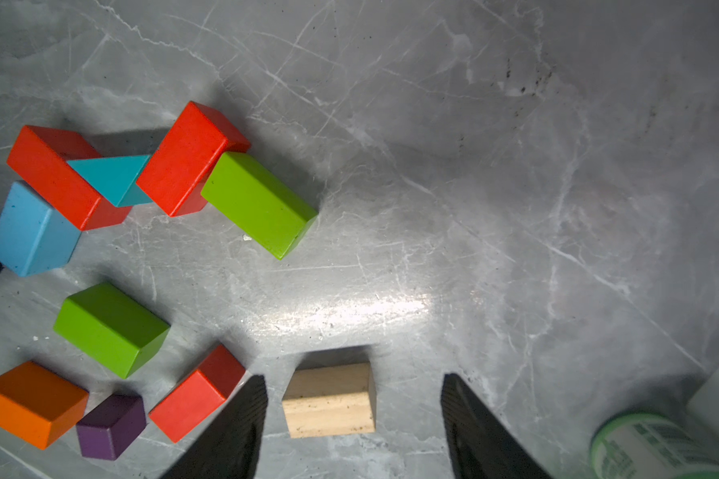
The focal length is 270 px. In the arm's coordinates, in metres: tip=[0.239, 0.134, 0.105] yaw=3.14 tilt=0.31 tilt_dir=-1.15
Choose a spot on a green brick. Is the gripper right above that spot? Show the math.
Green brick: at (107, 324)
Spot straight below the gripper: (361, 288)
Error right in the picture ~ -0.174 m
Error up in the picture ~ -0.023 m
Picture right, in the arm's axes = (cos(yaw), sin(yaw)) = (cos(3.14), sin(3.14)) = (-1.000, 0.002)
Picture up, in the arm's axes = (-sin(yaw), cos(yaw)) = (-0.002, -1.000)
Move = error right * picture right + error up * picture up = -0.174 * (-1.000, 0.002) + (-0.023) * (-0.002, -1.000) = (0.174, 0.023) m
Target = tip + move = (0.239, 0.134) + (0.174, 0.023) = (0.413, 0.157) m
Length of the move = sqrt(0.174**2 + 0.023**2) = 0.176 m
Lined up (within 0.02 m)? 0.176 >= 0.02, so no
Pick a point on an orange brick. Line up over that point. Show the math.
Orange brick: at (34, 403)
Spot straight below the gripper: (361, 288)
Error right in the picture ~ -0.256 m
Error up in the picture ~ -0.094 m
Picture right, in the arm's axes = (cos(yaw), sin(yaw)) = (cos(3.14), sin(3.14)) = (-1.000, 0.002)
Picture up, in the arm's axes = (-sin(yaw), cos(yaw)) = (-0.002, -1.000)
Move = error right * picture right + error up * picture up = -0.256 * (-1.000, 0.002) + (-0.094) * (-0.002, -1.000) = (0.256, 0.093) m
Target = tip + move = (0.239, 0.134) + (0.256, 0.093) = (0.495, 0.227) m
Length of the move = sqrt(0.256**2 + 0.093**2) = 0.272 m
Lined up to begin with (within 0.02 m)? 0.272 >= 0.02, so no
